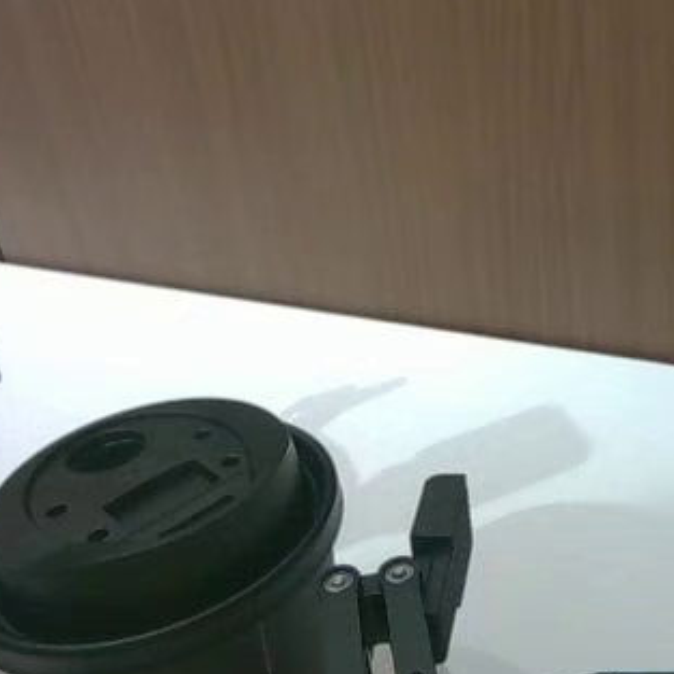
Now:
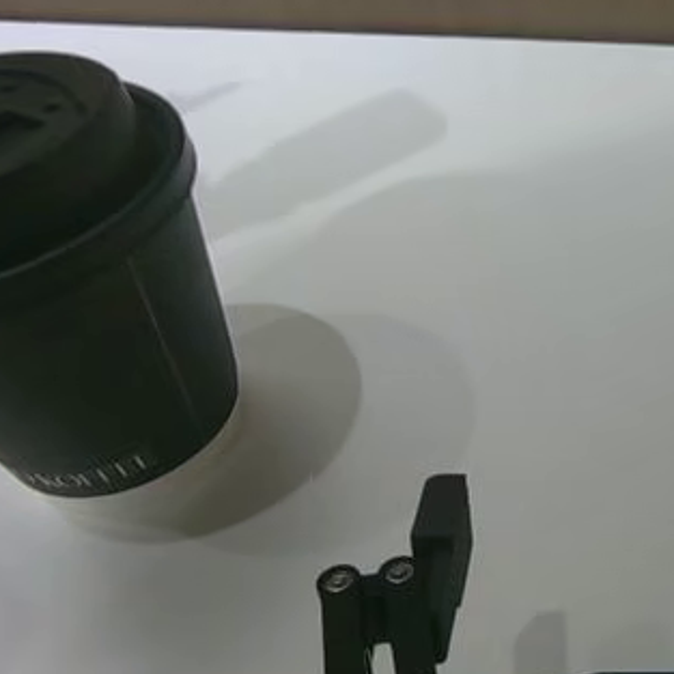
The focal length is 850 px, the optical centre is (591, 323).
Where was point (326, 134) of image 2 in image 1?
[476, 442]
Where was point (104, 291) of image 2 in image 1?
[231, 652]
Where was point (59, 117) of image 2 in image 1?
[233, 473]
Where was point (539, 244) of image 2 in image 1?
[663, 593]
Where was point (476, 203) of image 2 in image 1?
[607, 537]
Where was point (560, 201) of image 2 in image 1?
out of view
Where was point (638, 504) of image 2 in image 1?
out of view
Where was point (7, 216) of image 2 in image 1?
[164, 578]
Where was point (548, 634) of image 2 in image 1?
out of view
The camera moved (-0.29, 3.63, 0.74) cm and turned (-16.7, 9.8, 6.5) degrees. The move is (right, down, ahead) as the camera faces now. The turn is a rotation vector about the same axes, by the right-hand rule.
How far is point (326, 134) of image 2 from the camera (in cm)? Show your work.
Same point in image 1: (476, 442)
Lens distortion: small
Corrected for the turn = (476, 442) rotated by (16.7, -9.8, -6.5) degrees = (323, 214)
Disparity in y = 214 - 134 = 80 px
Pixels from centre = 214 - 323 = -109 px
Depth = (focal length * move down - pixels from centre * move ahead) / disparity = (850 * 3.63 - (-109) * 0.74) / 80 = (3085.5 - (-80.66)) / 80 = 3166.16 / 80 = 39.6 cm
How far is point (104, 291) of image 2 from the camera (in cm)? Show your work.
Same point in image 1: (231, 652)
Lens distortion: small
Corrected for the turn = (231, 652) rotated by (16.7, -9.8, -6.5) degrees = (108, 451)
Disparity in y = 451 - 291 = 160 px
Pixels from centre = 451 - 323 = 128 px
Depth = (focal length * move down - pixels from centre * move ahead) / disparity = (850 * 3.63 - 128 * 0.74) / 160 = (3085.5 - 94.72) / 160 = 2990.78 / 160 = 18.7 cm
